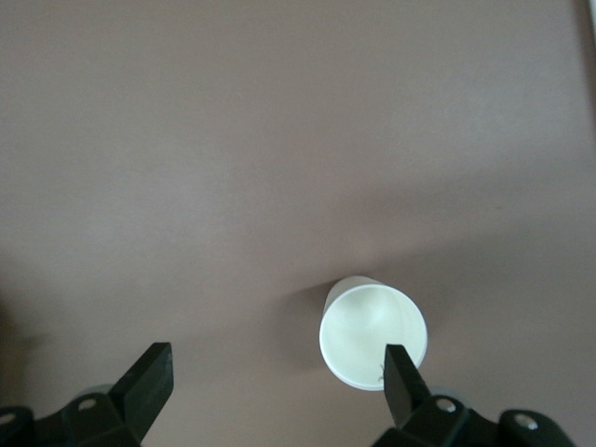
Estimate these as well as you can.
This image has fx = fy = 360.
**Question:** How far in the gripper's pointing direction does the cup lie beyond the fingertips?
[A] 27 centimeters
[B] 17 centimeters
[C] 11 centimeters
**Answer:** B

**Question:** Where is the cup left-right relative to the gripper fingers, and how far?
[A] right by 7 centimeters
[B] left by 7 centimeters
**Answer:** A

